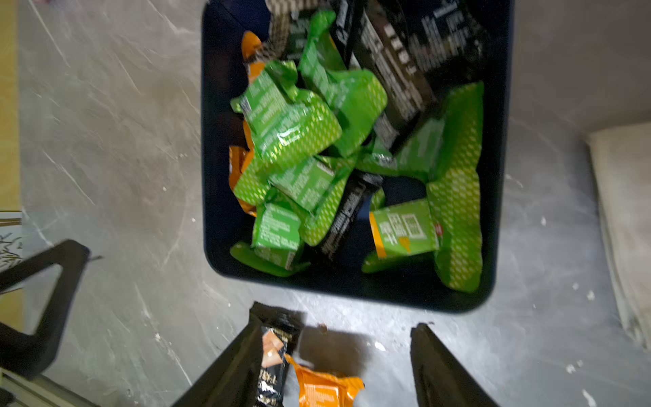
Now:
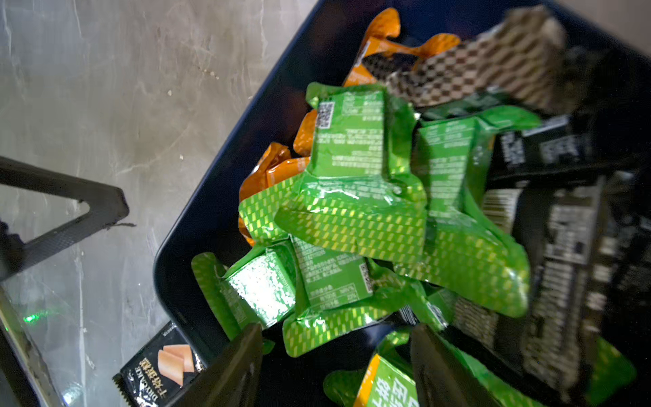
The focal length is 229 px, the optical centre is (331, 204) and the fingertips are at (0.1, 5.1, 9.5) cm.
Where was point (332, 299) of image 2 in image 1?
[315, 195]
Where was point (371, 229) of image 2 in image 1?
[305, 137]
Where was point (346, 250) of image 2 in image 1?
[302, 160]
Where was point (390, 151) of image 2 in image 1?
[285, 90]
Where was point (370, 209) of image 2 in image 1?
[298, 128]
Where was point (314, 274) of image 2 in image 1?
[296, 190]
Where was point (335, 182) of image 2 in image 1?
[272, 131]
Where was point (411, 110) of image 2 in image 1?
[280, 61]
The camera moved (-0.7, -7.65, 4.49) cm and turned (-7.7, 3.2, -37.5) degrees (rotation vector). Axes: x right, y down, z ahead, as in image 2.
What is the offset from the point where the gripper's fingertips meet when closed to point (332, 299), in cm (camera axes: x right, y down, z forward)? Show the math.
Match in image 1: (315, 195)
Lens distortion: small
With the camera's turn undone = (315, 195) rotated by (7.7, -3.2, 37.5) degrees = (321, 154)
Disparity in y = 154 - 299 = -145 px
Pixels from centre = 154 - 204 = -50 px
Depth = (focal length · move down - pixels from centre · move ahead) / disparity = (229 · (-7.65) - (-50) · 4.49) / (-145) = (-1751.85 - (-224.5)) / (-145) = -1527.35 / (-145) = 10.5 cm
Right of the camera ≈ 0.0 cm
Down from the camera ≈ 4.1 cm
From the fingertips = (right, down, depth) - fingertips = (0.0, 4.1, 10.5) - (0.1, 5.1, 9.5) = (-0.1, -1.0, 1.0) cm
Would the fingertips close on that exact spot? maybe
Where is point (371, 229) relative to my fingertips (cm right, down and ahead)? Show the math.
Match in image 1: (305, 137)
Lens distortion: small
With the camera's turn undone = (305, 137) rotated by (7.7, -3.2, 37.5) degrees = (350, 98)
Disparity in y = 98 - 229 = -131 px
Pixels from centre = 98 - 204 = -106 px
Depth = (focal length · move down - pixels from centre · move ahead) / disparity = (229 · (-7.65) - (-106) · 4.49) / (-131) = (-1751.85 - (-475.94)) / (-131) = -1275.91 / (-131) = 9.7 cm
Right of the camera = (x - centre x) · depth / focal length = (371 - 331) · 9.7 / 229 = 1.7 cm
Down from the camera = (y - centre y) · depth / focal length = (229 - 204) · 9.7 / 229 = 1.1 cm
From the fingertips = (right, down, depth) - fingertips = (1.7, 1.1, 9.7) - (0.1, 5.1, 9.5) = (1.6, -4.0, 0.2) cm
Would the fingertips close on that exact spot? no
